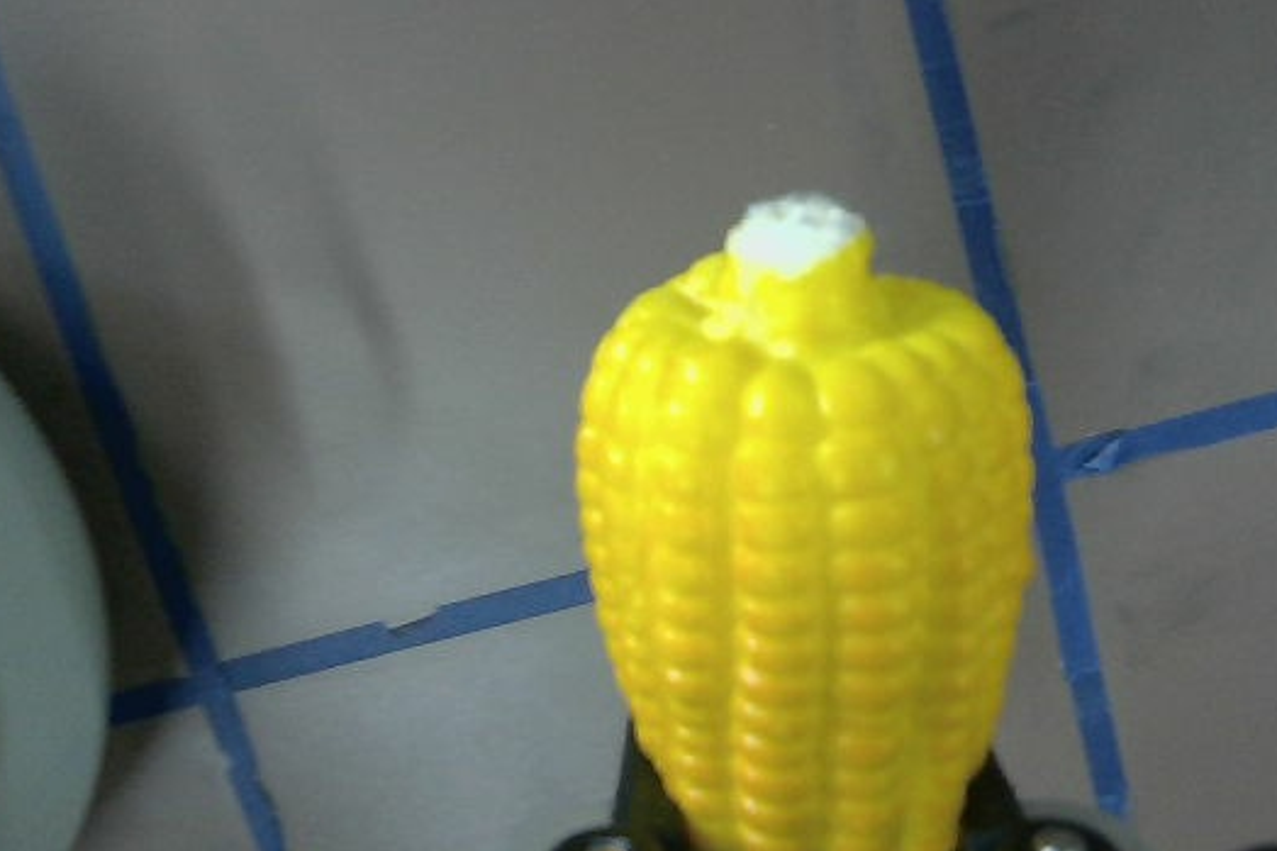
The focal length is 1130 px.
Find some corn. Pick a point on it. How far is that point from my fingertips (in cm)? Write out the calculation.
Where the fingertips would meet: at (798, 757), depth ~ 16.0 cm
Corn: at (802, 449), depth ~ 10.5 cm
Ahead = object depth - fingertip depth = 10.5 - 16.0 = -5.5 cm
Right of the fingertips ~ -0.4 cm
Down from the fingertips ~ -4.9 cm
Straight-line distance = sqrt(ahead**2 + right**2 + down**2) = sqrt((-5.5)**2 + (-0.4)**2 + (-4.9)**2) = 7.4 cm
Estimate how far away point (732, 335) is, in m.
0.111
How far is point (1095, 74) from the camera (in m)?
0.294
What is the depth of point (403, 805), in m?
0.333
